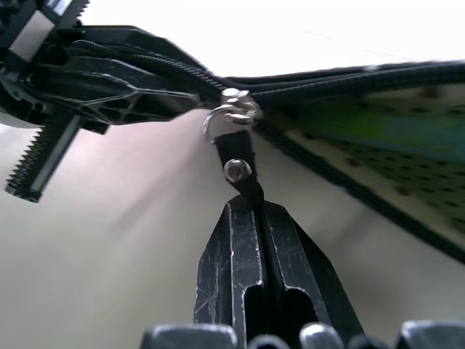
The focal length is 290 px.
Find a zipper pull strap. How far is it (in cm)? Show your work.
Location: (243, 163)
Edges: (231, 134), (246, 199)
Size in the image = sqrt((246 - 231)^2 + (199 - 134)^2) = 67 px
Real size ≈ 2.0 cm
Distance from the camera = focal length * real size / size in the image = 290 * 2.0 / 67 = 8.7 cm
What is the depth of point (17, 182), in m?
0.124
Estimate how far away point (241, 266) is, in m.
0.062
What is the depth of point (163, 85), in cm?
9.5
